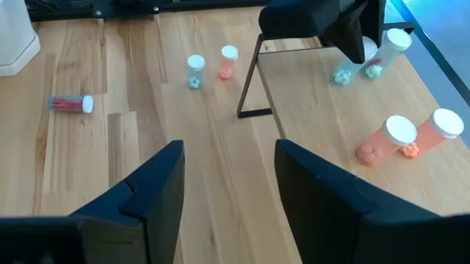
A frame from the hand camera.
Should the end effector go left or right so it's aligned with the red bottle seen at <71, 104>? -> left
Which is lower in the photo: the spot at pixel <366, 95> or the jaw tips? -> the jaw tips
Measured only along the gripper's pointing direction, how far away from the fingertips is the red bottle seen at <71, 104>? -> 34.1 centimeters
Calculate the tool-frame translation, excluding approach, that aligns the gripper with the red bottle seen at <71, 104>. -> left 21.6 centimeters / down 11.7 centimeters
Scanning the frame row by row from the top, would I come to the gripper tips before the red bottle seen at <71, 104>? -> no
